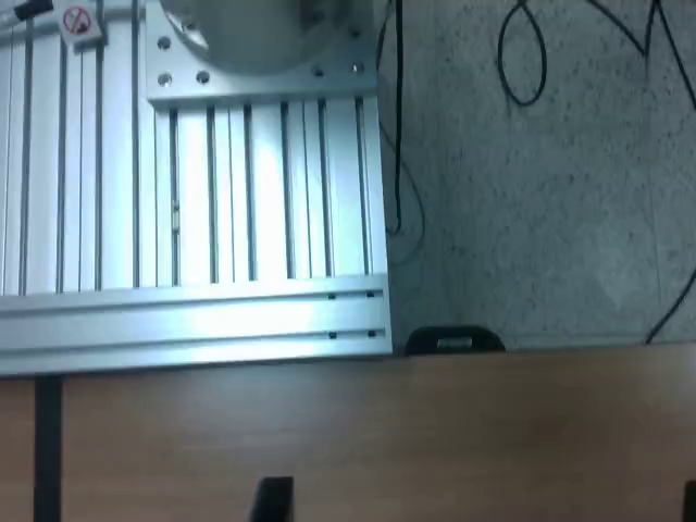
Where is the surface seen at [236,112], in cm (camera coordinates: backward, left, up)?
(-53.9, 8.9, 12.2)

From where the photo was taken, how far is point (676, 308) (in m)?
1.261

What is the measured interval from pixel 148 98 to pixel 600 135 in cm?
104.1

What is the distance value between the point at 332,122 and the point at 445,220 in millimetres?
800

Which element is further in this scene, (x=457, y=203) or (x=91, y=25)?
(x=457, y=203)

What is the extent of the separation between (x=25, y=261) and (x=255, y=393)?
21.1cm

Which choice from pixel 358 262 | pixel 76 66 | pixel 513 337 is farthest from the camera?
pixel 513 337

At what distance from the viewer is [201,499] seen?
0.542 m

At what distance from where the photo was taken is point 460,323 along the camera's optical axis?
1273 millimetres

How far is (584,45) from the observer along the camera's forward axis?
1.350 m

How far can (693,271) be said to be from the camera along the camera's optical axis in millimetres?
1271

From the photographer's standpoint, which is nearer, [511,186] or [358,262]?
[358,262]

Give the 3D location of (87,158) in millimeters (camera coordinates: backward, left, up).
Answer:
(-541, 209, 85)

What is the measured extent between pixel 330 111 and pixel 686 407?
36.9 cm

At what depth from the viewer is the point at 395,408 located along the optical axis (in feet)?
1.788

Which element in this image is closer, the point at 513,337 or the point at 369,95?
the point at 369,95

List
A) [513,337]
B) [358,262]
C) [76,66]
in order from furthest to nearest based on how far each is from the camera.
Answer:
1. [513,337]
2. [76,66]
3. [358,262]

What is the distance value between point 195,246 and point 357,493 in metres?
0.236

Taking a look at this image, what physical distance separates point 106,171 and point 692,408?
0.505m

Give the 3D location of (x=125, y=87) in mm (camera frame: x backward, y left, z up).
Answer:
(-548, 181, 144)

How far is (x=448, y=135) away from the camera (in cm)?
133.4

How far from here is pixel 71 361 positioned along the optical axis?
1.680 feet

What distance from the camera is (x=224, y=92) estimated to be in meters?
0.520
